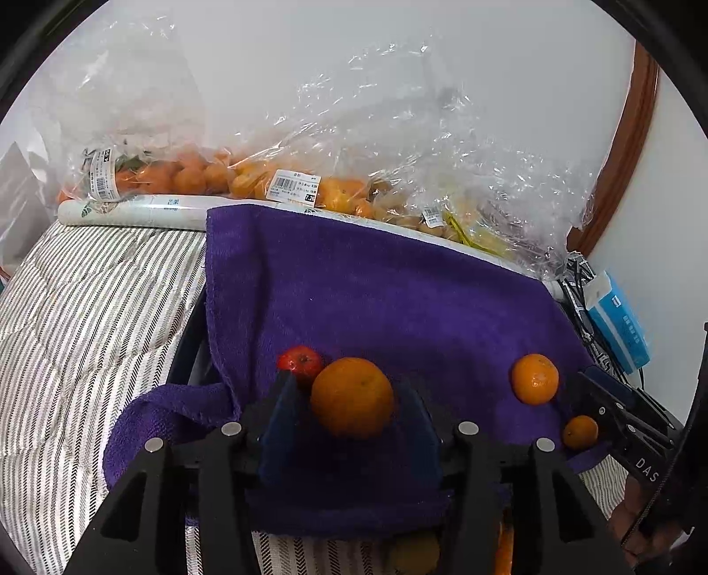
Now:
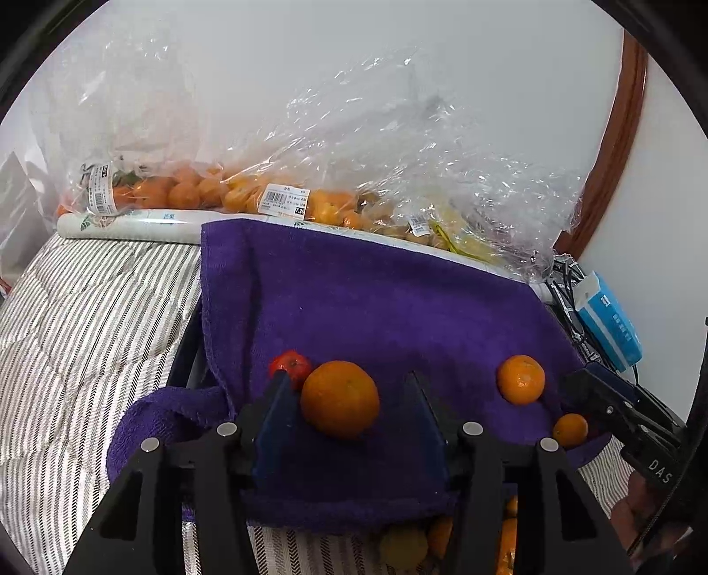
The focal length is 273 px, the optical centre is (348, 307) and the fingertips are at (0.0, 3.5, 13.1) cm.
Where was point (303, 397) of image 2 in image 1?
[312, 395]
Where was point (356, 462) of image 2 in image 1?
[366, 464]
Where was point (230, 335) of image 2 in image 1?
[236, 327]
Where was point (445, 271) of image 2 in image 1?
[460, 264]
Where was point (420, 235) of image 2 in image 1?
[433, 227]
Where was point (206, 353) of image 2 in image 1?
[210, 346]
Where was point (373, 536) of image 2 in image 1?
[385, 541]
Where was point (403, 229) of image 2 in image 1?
[417, 220]
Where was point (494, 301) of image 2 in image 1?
[508, 297]
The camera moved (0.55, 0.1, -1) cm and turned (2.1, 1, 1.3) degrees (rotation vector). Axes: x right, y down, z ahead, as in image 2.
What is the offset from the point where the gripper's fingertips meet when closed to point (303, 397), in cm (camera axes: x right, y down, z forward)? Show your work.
In image 1: (312, 395)
Lens distortion: small
With the camera's turn undone = (312, 395) rotated by (-2.1, -1, -1.3) degrees = (309, 407)
Disparity in y = 407 − 397 = 10 px
Pixels from centre = 407 − 307 = 100 px
Depth = (focal length × move down − pixels from centre × move ahead) / disparity = (273 × 0.1 − 100 × (-1)) / 10 = (27.3 − (-100)) / 10 = 127.3 / 10 = 12.7 cm
Right of the camera ≈ -2.2 cm
Down from the camera ≈ 4.4 cm
Offset = (right, down, depth) − fingertips = (-2.2, 4.4, 12.7) − (0.0, 3.5, 13.1) = (-2.2, 0.9, -0.4) cm
Would closing now pinch that exact spot? maybe
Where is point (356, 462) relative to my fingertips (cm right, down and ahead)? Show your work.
In image 1: (366, 464)
Lens distortion: large, but it mostly cancels out here
With the camera's turn undone = (366, 464) rotated by (-2.1, -1, -1.3) degrees = (365, 477)
Disparity in y = 477 − 462 = 15 px
Pixels from centre = 477 − 307 = 170 px
Depth = (focal length × move down − pixels from centre × move ahead) / disparity = (273 × 0.1 − 170 × (-1)) / 15 = (27.3 − (-170)) / 15 = 197.3 / 15 = 13.2 cm
Right of the camera ≈ 0.4 cm
Down from the camera ≈ 8.5 cm
Offset = (right, down, depth) − fingertips = (0.4, 8.5, 13.2) − (0.0, 3.5, 13.1) = (0.4, 5.0, 0.1) cm
Would closing now pinch that exact spot? no
